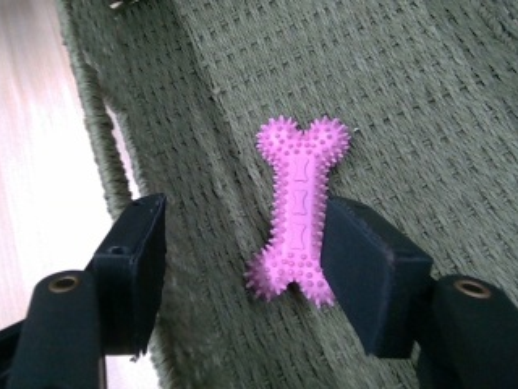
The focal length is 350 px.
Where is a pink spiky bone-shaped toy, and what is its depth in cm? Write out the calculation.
Pixel: (301, 153)
Endpoints: (289, 283), (304, 131)
Size in pixels = sqrt((304 - 289)^2 + (283 - 131)^2) = 153 px
Actual size ≈ 9.5 cm
Distance = focal length * actual size / size in pixels = 350 * 9.5 / 153 = 21.7 cm
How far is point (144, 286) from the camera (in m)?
0.078
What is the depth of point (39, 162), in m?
0.302
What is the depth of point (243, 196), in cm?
25.1
